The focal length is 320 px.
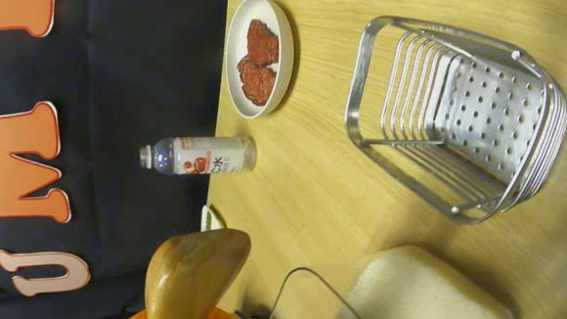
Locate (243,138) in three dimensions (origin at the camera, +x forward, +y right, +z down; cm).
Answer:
(53.3, -6.6, -4.0)

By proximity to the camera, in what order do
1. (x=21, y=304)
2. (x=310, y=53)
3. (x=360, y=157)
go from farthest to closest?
(x=21, y=304) → (x=310, y=53) → (x=360, y=157)

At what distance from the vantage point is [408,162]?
25.2 centimetres

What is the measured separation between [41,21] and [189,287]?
67.3cm

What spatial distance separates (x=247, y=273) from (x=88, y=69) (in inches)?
23.26

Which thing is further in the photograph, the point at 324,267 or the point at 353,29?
the point at 324,267

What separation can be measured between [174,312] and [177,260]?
2.2 centimetres

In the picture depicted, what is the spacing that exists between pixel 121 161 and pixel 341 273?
603 mm

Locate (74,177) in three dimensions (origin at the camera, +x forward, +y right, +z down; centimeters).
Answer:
(64.9, -50.8, 5.1)

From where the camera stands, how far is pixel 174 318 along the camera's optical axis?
0.090 m

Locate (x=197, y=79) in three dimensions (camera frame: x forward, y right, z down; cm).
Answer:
(67.7, -18.6, -20.7)

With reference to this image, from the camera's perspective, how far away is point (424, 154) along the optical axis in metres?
0.233

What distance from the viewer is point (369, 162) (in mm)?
296

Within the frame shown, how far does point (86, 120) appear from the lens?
0.597 metres

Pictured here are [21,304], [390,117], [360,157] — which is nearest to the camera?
[390,117]

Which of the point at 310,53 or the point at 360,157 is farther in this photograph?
the point at 310,53

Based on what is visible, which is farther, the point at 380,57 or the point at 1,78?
the point at 1,78

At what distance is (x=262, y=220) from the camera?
53.5 centimetres

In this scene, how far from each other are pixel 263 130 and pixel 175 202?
46.1cm

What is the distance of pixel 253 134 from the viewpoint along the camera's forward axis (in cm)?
54.2

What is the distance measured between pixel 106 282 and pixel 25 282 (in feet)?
0.995

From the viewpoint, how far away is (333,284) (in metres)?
0.342

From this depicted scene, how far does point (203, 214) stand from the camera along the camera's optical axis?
0.828 metres
